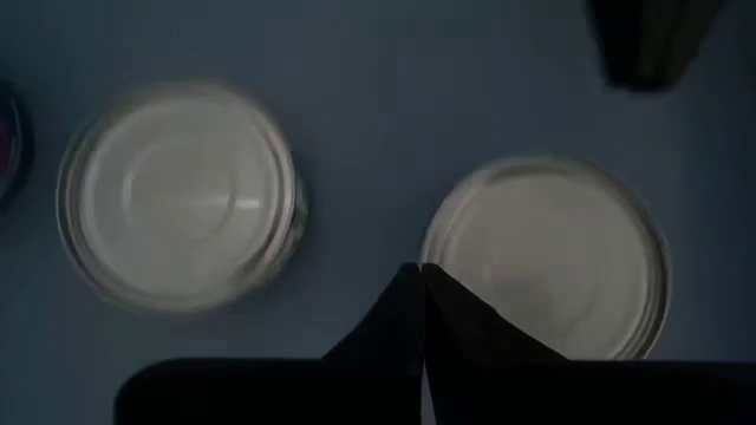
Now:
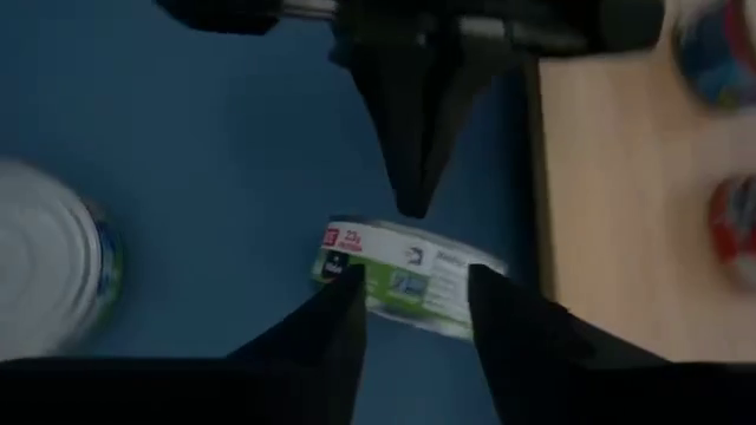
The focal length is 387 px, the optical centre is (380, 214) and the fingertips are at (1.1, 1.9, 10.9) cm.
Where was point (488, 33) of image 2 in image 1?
out of view
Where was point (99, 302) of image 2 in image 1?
[293, 235]
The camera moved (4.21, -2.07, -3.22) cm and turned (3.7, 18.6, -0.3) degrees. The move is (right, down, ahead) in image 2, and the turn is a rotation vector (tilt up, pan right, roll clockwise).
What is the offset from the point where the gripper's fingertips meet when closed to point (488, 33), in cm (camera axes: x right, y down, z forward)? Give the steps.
In image 1: out of view, so can't triangulate
Depth ≈ 14.3 cm
Right of the camera = (x − centre x) × depth ÷ focal length = (488 − 380) × 14.3 ÷ 387 = 4.0 cm
Down from the camera = (y − centre y) × depth ÷ focal length = (33 − 214) × 14.3 ÷ 387 = -6.7 cm
Offset = (right, down, depth) − fingertips = (4.0, -6.7, 14.3) − (1.1, 1.9, 10.9) = (2.9, -8.6, 3.4) cm
Between the fingers? no
